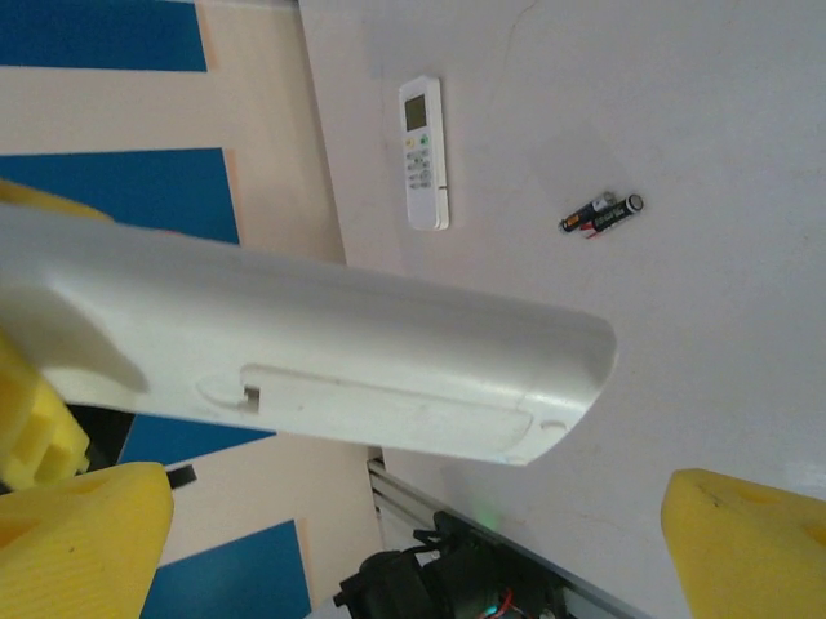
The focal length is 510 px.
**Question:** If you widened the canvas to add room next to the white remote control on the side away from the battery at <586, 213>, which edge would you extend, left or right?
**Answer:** left

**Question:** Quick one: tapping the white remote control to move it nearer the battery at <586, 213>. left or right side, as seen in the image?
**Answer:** left

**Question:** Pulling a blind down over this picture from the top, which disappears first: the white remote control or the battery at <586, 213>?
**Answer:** the white remote control

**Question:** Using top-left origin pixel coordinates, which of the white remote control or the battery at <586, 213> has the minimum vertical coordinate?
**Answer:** the white remote control

